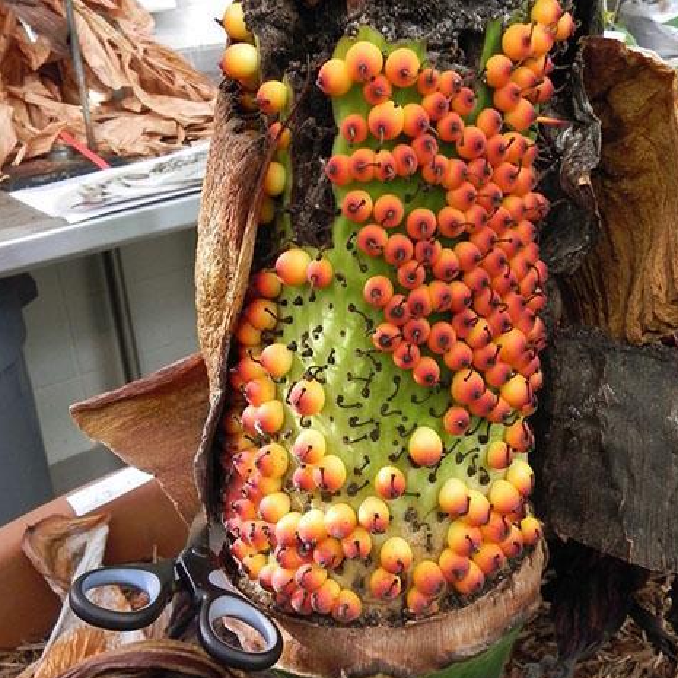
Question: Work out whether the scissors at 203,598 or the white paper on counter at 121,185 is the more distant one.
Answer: The white paper on counter

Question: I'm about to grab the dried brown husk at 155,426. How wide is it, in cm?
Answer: 9.9 cm

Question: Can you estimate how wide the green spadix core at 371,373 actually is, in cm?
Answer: 15.8 cm

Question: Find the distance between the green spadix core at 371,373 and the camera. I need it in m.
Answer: 0.809 m

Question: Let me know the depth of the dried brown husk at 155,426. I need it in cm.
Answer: 95.0 cm

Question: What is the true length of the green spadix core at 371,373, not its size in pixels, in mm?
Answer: 335 mm

